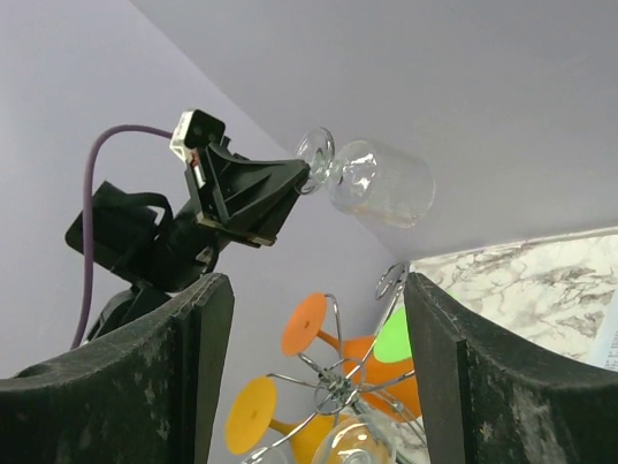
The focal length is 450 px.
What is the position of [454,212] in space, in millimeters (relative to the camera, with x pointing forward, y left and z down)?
(867, -283, -38)

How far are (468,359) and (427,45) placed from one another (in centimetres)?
61.6

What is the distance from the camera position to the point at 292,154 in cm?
97.9

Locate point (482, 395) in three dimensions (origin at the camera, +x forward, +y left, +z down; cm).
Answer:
(6.9, -2.7, 2.6)

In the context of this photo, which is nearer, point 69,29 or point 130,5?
point 69,29

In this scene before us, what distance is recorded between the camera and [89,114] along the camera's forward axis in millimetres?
780

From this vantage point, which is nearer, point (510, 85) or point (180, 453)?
point (180, 453)

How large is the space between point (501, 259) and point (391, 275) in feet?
1.001

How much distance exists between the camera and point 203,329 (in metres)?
0.117

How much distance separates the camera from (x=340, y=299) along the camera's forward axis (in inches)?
39.37

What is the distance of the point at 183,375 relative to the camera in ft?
0.337

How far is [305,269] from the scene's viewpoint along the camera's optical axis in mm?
964

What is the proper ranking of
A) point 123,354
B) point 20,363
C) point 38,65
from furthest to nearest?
point 38,65 → point 20,363 → point 123,354

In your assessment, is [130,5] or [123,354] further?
[130,5]

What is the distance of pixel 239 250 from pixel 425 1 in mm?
546

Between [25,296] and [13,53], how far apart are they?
385 millimetres

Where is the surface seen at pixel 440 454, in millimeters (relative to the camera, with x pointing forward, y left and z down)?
(99, -29, 50)

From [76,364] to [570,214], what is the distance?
0.803 meters

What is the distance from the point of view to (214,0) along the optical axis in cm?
73.7

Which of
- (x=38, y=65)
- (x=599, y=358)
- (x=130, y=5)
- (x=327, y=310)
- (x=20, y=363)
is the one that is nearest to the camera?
(x=327, y=310)

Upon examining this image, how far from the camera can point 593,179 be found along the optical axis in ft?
2.121

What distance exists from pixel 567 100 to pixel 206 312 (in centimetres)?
61.5

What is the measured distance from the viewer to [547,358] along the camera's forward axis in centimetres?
7.5
